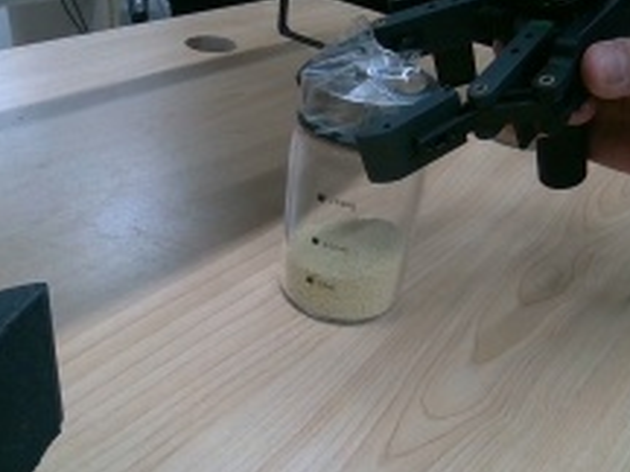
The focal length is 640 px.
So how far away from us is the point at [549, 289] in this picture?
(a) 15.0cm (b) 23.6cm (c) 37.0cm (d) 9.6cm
(c)
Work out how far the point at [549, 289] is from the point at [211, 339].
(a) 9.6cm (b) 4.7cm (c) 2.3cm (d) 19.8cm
(d)
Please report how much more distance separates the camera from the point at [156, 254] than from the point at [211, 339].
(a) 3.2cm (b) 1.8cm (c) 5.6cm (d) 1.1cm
(c)
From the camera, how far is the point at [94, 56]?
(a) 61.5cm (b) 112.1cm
(a)
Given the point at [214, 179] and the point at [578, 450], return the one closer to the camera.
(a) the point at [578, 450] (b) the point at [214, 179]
(a)
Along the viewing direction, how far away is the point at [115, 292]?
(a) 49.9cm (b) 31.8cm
(b)
